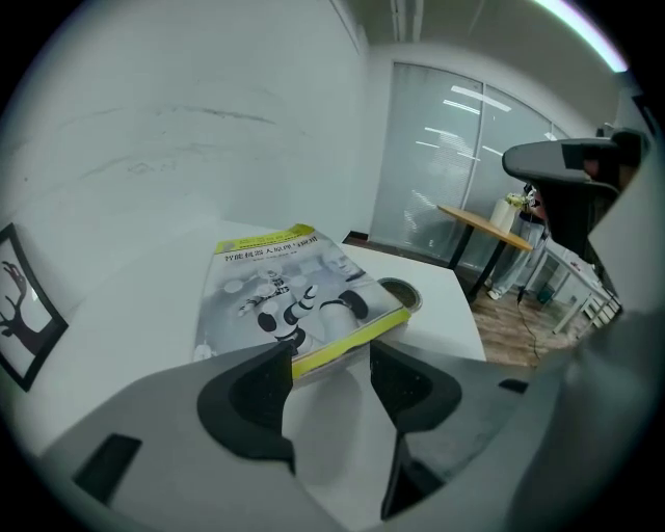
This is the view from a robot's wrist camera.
Depth order question: does the surface at column 353, row 203 come after the book at column 281, row 291 going away from the camera? Answer yes or no.
Answer: Yes.
The surface at column 378, row 368 further away than the surface at column 401, row 140? Answer yes or no.
Answer: No.
Need the closer of the surface at column 377, row 161 and the surface at column 219, row 159 to the camera.
Answer: surface at column 219, row 159
